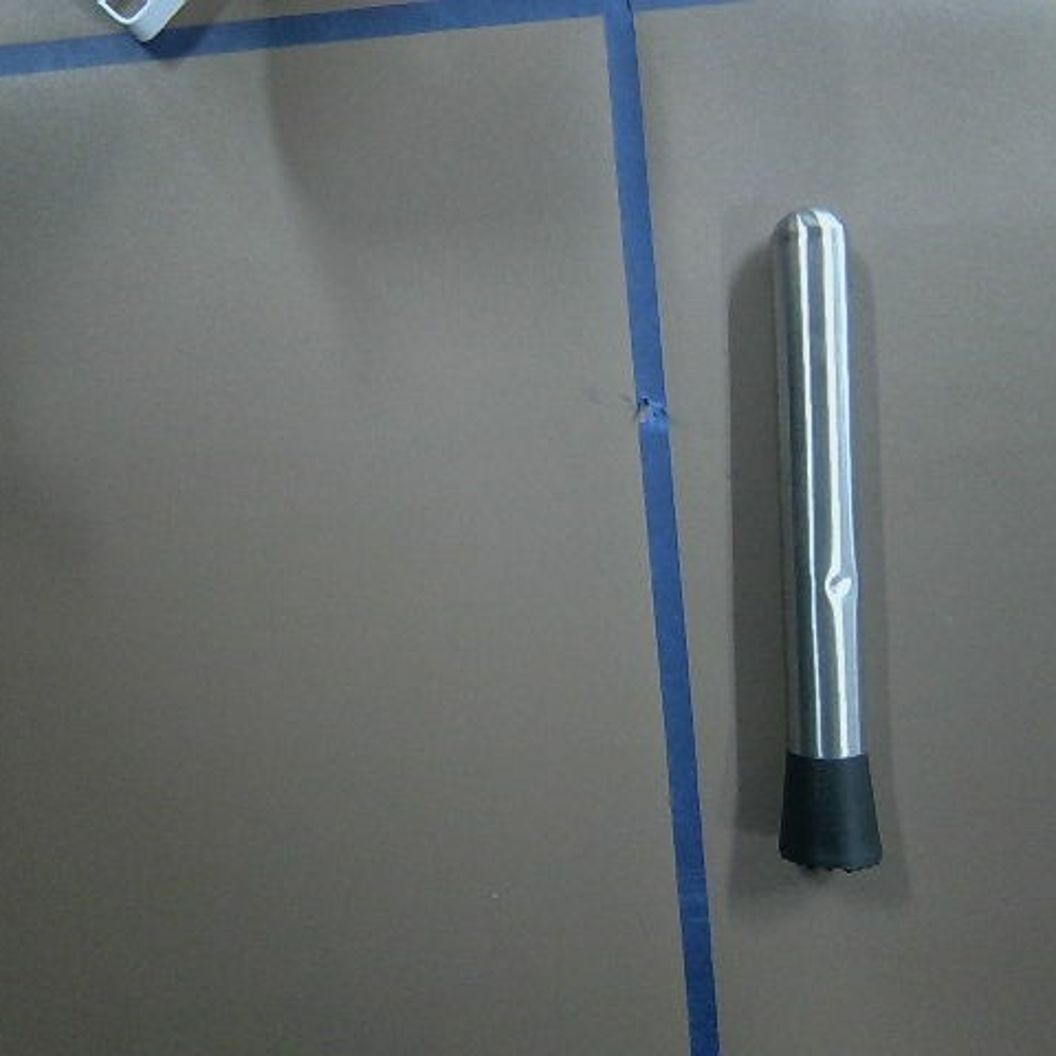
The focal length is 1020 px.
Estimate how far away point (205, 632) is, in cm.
34.3
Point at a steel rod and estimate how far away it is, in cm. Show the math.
Position in the image: (819, 529)
Edges: (825, 212), (830, 869)
Size in the image = √((830 - 825)² + (869 - 212)²) = 657 px
Actual size ≈ 20.6 cm
Distance from the camera = focal length · actual size / size in the image = 1020 · 20.6 / 657 = 32.0 cm
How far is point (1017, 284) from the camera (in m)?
0.34
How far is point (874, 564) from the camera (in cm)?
34.1
